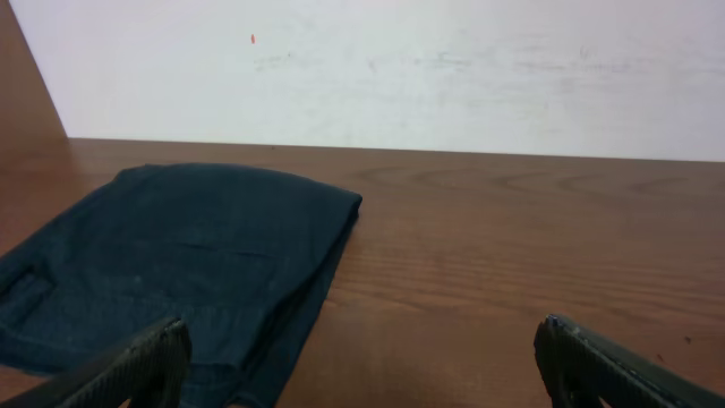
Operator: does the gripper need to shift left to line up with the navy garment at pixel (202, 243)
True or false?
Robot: true
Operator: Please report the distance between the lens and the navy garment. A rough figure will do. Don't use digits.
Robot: three hundred seventeen millimetres
